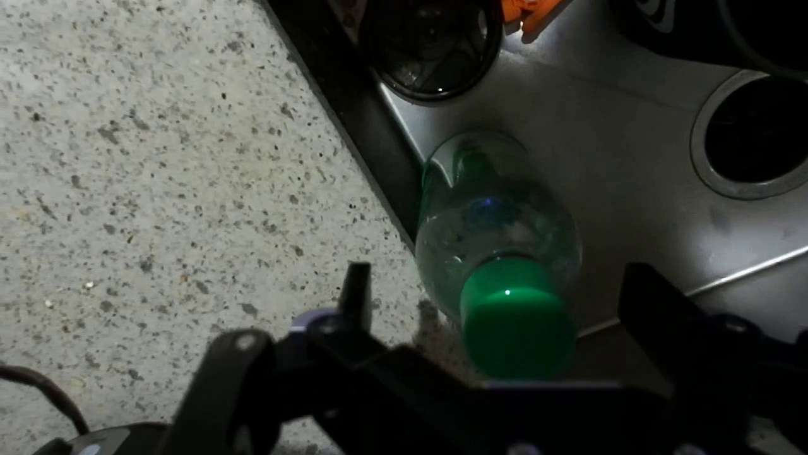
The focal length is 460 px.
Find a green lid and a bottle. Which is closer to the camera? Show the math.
Green lid: at (517, 323), depth ≈ 16.6 cm
Bottle: at (497, 244), depth ≈ 19.8 cm
Compare the depths: 16.6 < 19.8
Closer to the camera: green lid
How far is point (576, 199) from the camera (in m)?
0.416
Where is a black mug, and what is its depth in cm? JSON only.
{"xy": [745, 33], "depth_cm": 19.9}
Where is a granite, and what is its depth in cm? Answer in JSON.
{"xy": [194, 213], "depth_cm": 27.2}
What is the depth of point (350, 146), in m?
0.257
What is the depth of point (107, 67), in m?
0.244
